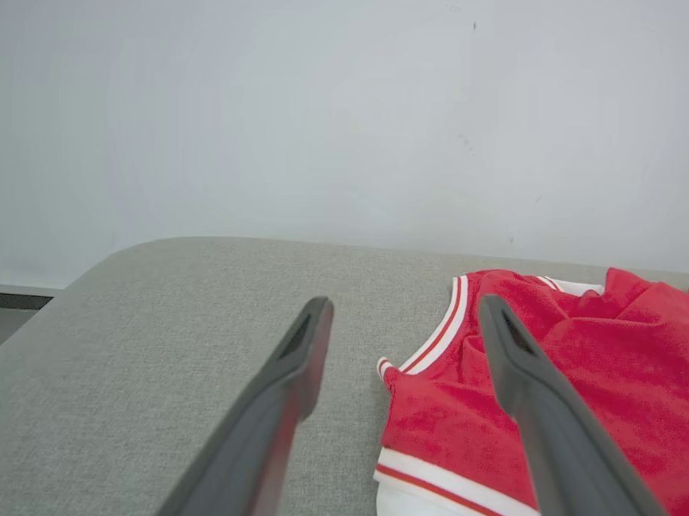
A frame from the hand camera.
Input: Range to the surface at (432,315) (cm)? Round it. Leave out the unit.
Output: 31
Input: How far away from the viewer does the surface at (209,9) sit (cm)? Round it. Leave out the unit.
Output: 57
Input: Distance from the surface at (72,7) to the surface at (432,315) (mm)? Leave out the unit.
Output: 677
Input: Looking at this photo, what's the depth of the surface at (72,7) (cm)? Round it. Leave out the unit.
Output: 58
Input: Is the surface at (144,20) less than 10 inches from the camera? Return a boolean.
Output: false
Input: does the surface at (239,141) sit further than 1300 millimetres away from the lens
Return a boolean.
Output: false
